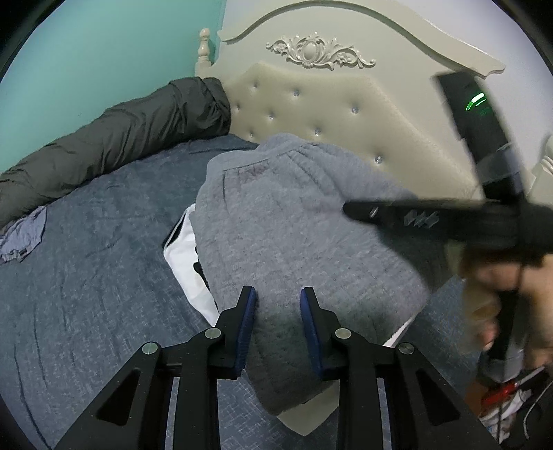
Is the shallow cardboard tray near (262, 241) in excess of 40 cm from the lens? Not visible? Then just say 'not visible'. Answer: not visible
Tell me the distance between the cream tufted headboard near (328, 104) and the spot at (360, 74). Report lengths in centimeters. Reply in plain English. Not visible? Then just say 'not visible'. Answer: About 12 cm, straight-line.
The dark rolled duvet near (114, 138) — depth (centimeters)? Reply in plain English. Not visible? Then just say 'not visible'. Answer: Somewhere near 55 cm.
